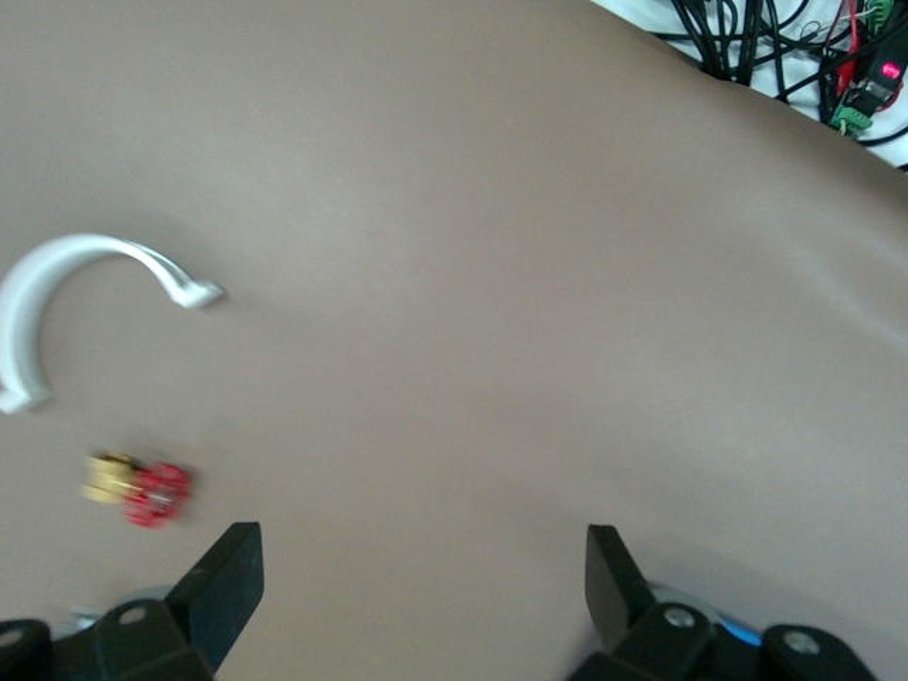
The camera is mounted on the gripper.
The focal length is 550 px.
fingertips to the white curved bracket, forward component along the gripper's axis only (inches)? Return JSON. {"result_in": 11.2}
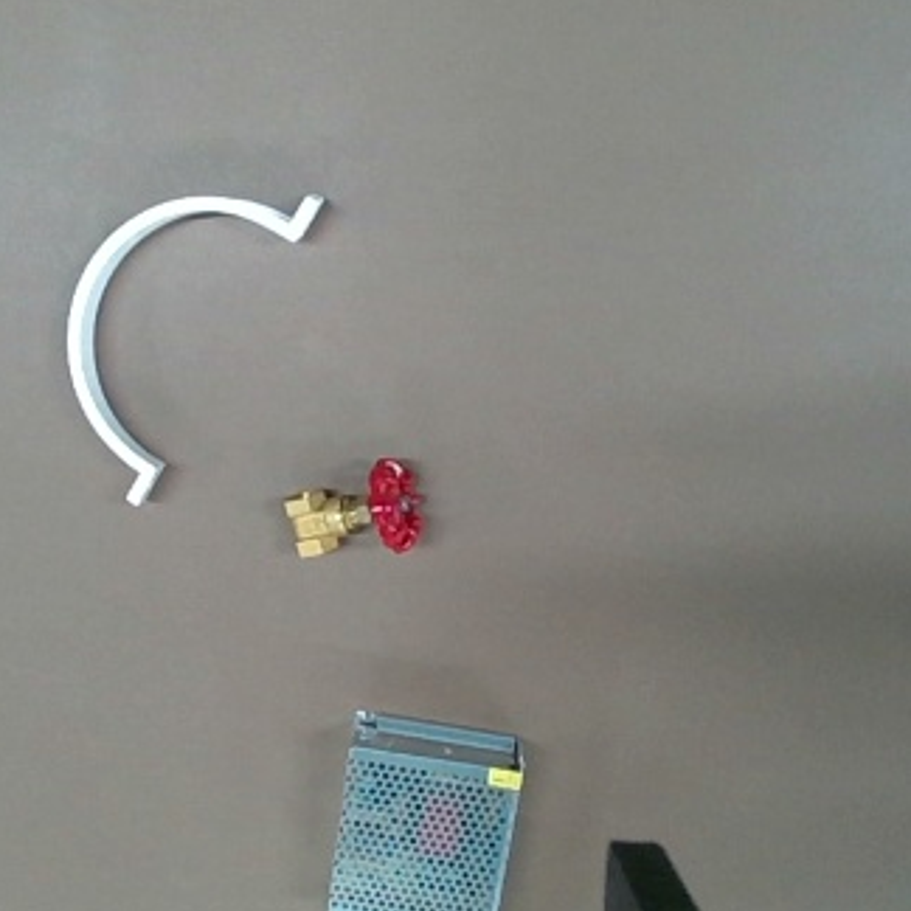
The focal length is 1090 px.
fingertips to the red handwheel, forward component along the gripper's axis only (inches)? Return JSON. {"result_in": 16.8}
